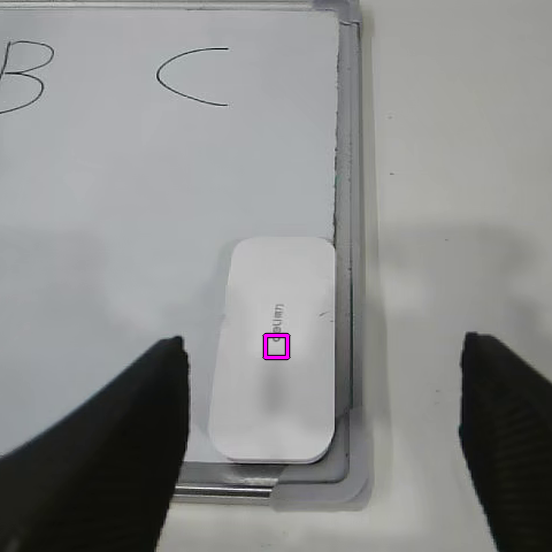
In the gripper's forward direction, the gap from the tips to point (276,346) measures 149 millimetres.
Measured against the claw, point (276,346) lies left.
